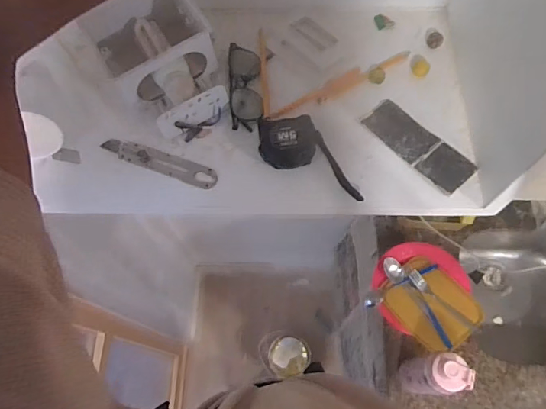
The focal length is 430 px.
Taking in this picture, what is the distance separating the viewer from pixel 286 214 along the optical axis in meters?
2.06

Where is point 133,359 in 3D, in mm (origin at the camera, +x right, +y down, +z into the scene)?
(-445, 493, 1379)

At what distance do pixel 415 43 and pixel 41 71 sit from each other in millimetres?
530

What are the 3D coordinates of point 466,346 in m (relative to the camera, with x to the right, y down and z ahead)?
(0.481, 0.353, 1.062)

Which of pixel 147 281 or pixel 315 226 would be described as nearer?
pixel 147 281

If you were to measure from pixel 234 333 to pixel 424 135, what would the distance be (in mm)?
1623

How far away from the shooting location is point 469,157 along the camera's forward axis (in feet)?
1.83

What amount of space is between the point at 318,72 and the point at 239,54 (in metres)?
0.12

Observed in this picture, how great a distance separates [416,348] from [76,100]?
927 millimetres

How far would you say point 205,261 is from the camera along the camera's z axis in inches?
74.27

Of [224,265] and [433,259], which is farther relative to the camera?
[224,265]

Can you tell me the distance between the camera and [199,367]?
195.6 centimetres

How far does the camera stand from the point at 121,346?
126.6 cm

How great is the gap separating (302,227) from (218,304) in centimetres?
54.8

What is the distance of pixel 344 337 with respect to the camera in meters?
1.87

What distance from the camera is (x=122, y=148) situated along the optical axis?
57.5 centimetres

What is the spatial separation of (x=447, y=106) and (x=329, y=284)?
1.70 metres

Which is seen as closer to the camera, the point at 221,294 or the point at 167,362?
the point at 167,362

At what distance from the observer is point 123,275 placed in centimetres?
122.6

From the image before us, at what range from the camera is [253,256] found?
2.01 metres

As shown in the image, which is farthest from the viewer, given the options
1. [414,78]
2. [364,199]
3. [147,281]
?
[147,281]

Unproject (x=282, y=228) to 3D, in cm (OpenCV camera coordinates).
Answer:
(4.5, 11.6, 207.3)

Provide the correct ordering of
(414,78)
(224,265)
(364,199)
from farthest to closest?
(224,265) > (414,78) > (364,199)
